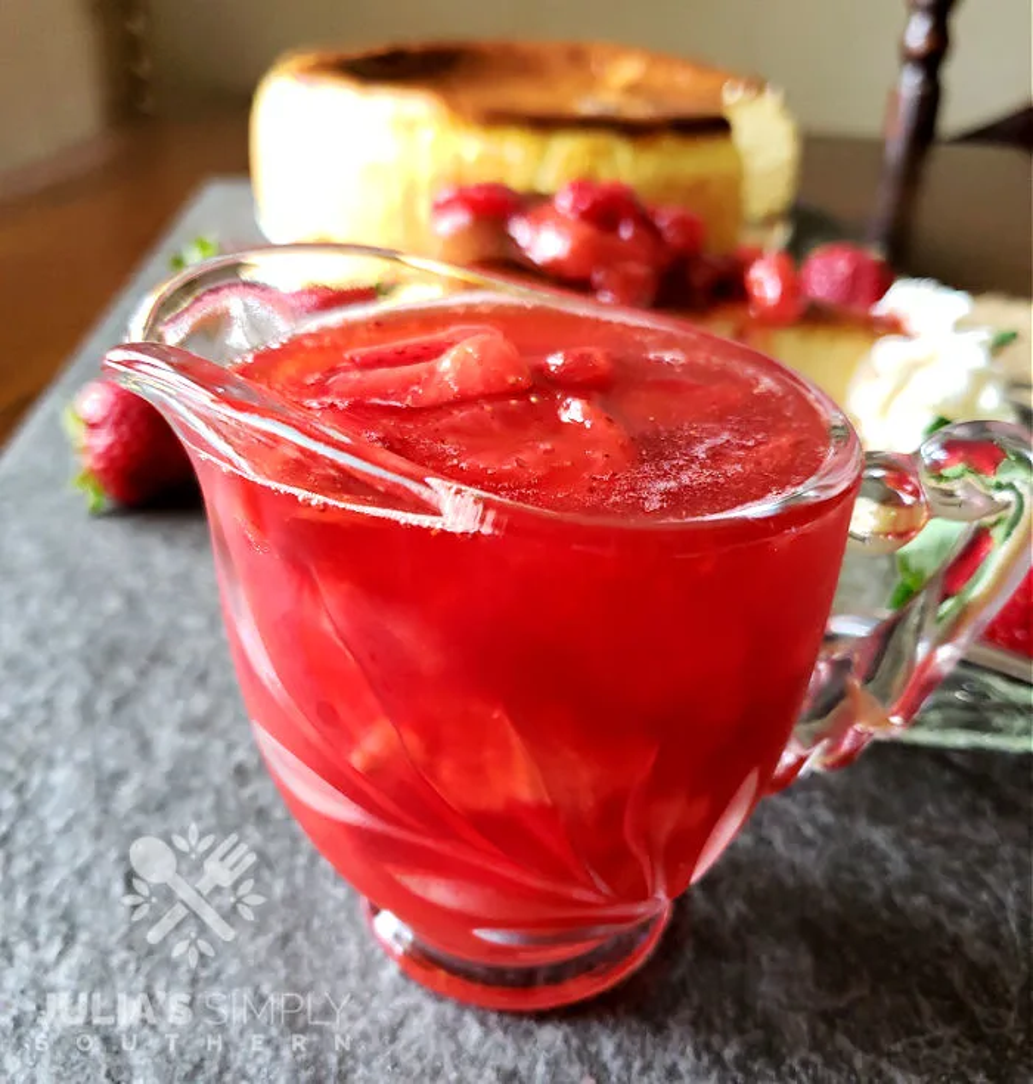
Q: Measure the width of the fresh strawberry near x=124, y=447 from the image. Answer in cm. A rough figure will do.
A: 3 cm
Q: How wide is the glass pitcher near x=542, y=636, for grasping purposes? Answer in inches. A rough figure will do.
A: 3 in
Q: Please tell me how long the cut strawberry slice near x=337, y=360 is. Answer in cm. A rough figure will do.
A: 3 cm
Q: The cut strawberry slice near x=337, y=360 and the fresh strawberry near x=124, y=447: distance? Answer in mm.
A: 133 mm
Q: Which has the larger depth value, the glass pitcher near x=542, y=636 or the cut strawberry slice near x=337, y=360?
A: The cut strawberry slice
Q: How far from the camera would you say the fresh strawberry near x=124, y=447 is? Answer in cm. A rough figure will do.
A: 36 cm
